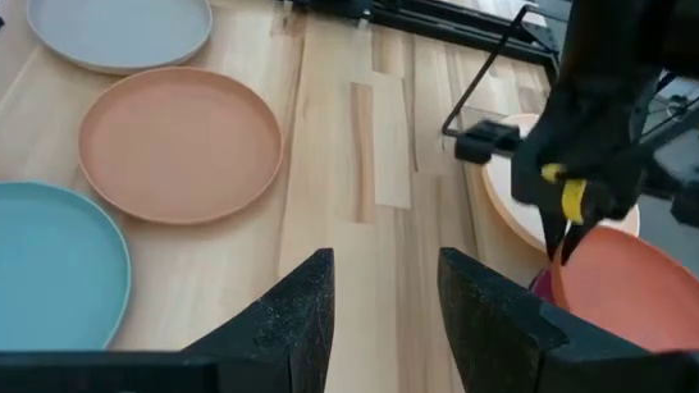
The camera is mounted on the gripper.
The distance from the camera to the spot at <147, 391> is 3.3 cm.
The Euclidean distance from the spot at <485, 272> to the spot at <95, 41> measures 50.7 cm.
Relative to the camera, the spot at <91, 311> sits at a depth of 31.5 cm.
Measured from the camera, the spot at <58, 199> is 34.6 cm away.
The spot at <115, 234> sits 33.8 cm from the camera.
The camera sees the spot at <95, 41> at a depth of 44.8 cm.
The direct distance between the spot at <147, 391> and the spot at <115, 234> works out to 35.2 cm.
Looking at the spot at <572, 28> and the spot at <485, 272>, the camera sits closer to the spot at <485, 272>.
